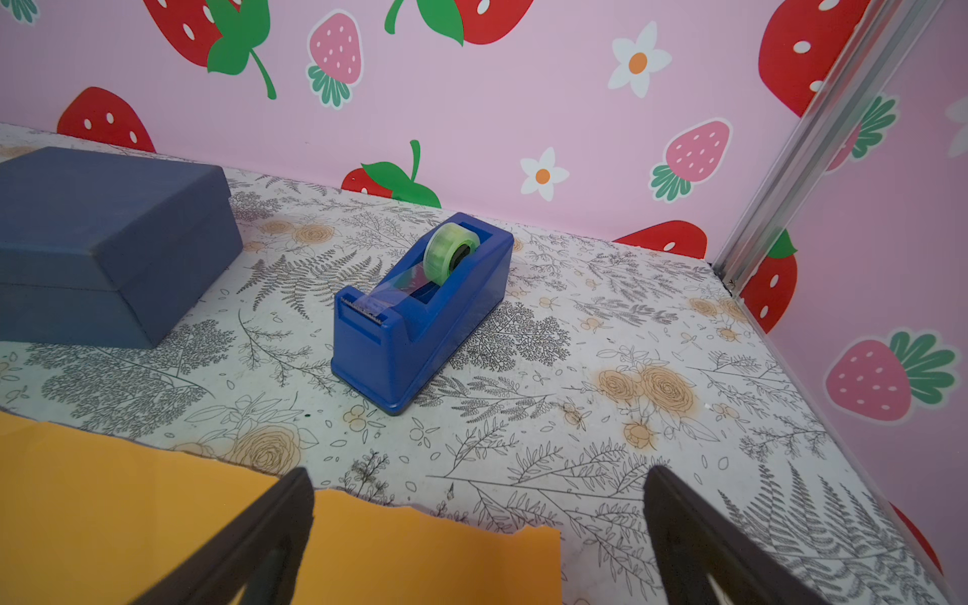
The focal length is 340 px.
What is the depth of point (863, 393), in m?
0.293
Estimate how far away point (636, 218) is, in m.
0.463
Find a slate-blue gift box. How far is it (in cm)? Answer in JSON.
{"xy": [100, 236], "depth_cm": 19.6}
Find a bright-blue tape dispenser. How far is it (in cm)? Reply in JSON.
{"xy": [419, 309], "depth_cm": 21.9}
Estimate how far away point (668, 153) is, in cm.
41.5
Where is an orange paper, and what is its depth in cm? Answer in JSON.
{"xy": [157, 523], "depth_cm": 16.2}
